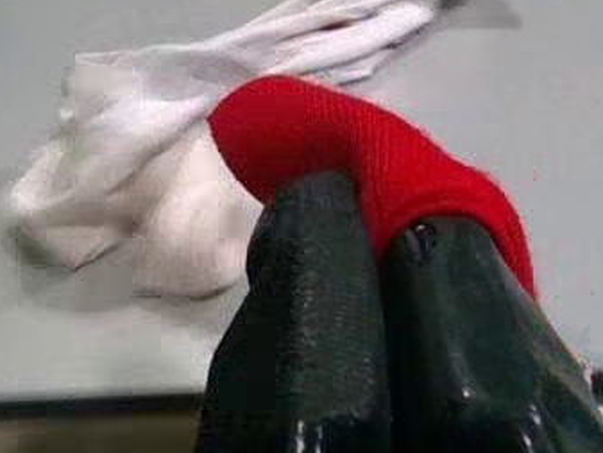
Please tell me the depth of the red garment at pixel column 349, row 144 as seen from the camera.
Answer:
Roughly 92 millimeters.
